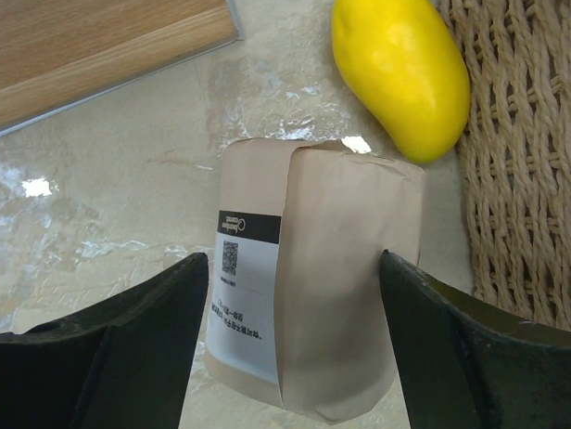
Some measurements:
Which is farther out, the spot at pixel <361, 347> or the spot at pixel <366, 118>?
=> The spot at pixel <366, 118>.
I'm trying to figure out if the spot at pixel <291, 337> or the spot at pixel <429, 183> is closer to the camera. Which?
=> The spot at pixel <291, 337>.
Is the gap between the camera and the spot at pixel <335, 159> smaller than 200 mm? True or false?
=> True.
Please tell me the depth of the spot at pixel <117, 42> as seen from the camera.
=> 234 mm.
